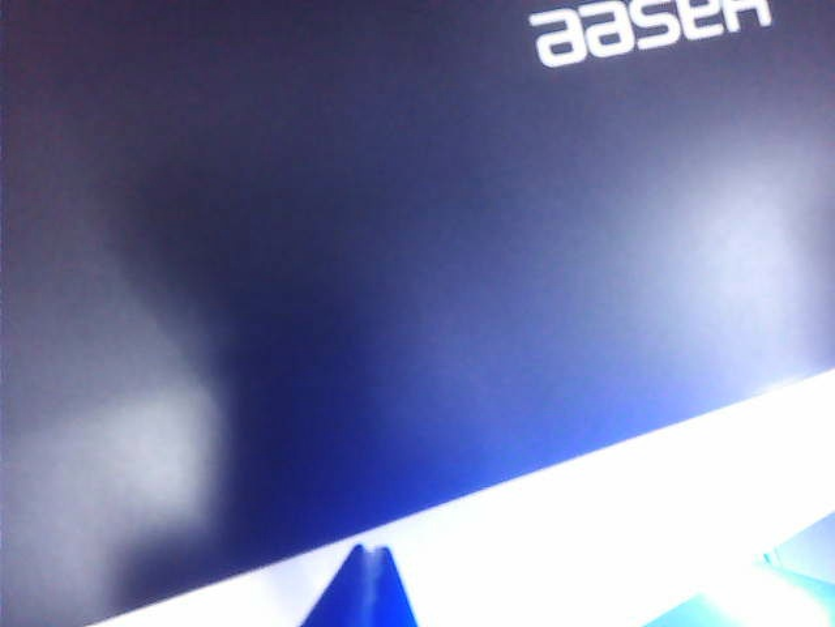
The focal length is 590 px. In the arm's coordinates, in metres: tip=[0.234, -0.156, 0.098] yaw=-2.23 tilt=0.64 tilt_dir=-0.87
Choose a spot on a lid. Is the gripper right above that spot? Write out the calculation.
Lid: pixel (392, 260)
Where the gripper would land: (370, 552)
Offset right in the image ~ 0.000 m
Offset up in the image ~ 0.046 m
Image right, in the arm's axes = (cos(yaw), sin(yaw)) = (cos(-2.23), sin(-2.23)) = (-0.612, -0.790)
Image up, in the arm's axes = (-sin(yaw), cos(yaw)) = (0.790, -0.612)
Move = offset right * image right + offset up * image up = 0.000 * (-0.612, -0.790) + 0.046 * (0.790, -0.612) = (0.036, -0.028) m
New position = tip + move = (0.234, -0.156) + (0.036, -0.028) = (0.270, -0.184) m
Distance to move = sqrt(0.036**2 + (-0.028)**2) = 0.046 m
Lined up (within 0.02 m)? 0.046 >= 0.02, so no
